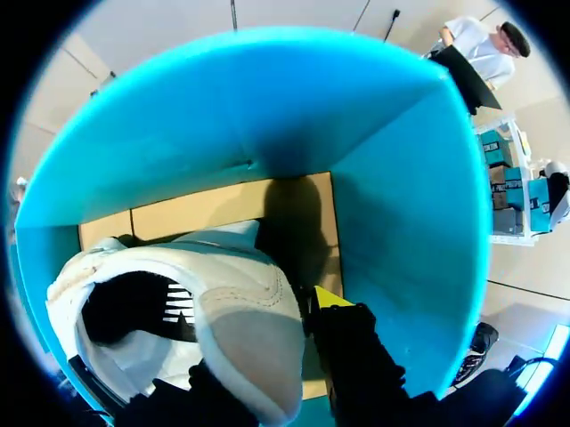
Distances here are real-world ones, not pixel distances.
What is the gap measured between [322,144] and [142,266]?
0.382 feet

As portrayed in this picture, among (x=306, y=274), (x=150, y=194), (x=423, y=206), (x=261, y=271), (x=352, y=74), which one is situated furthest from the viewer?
(x=306, y=274)

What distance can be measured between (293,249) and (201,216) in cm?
8.8

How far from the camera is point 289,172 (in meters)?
0.144

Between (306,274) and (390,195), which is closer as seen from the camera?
(390,195)

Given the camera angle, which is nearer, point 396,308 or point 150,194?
point 396,308

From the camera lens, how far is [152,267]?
0.069m

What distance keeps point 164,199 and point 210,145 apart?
115 millimetres

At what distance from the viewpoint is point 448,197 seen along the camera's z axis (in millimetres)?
47

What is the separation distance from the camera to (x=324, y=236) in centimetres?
16.7

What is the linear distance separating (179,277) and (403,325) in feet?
0.370

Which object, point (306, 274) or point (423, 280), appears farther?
point (306, 274)

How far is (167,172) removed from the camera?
0.086 meters

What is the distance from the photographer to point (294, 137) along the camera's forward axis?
0.081 metres

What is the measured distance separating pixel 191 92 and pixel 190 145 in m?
0.034

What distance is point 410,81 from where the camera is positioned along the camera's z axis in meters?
0.038

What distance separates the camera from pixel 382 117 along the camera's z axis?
0.216 feet

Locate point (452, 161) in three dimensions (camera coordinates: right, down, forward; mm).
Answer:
(49, -18, 42)

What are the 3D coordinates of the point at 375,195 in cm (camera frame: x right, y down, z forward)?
(4.3, -1.3, 9.7)

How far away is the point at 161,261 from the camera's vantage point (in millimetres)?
69

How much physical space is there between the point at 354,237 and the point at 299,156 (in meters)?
0.071

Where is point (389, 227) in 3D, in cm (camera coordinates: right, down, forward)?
(4.7, 0.4, 8.7)

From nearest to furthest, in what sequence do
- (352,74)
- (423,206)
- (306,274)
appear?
(352,74) < (423,206) < (306,274)
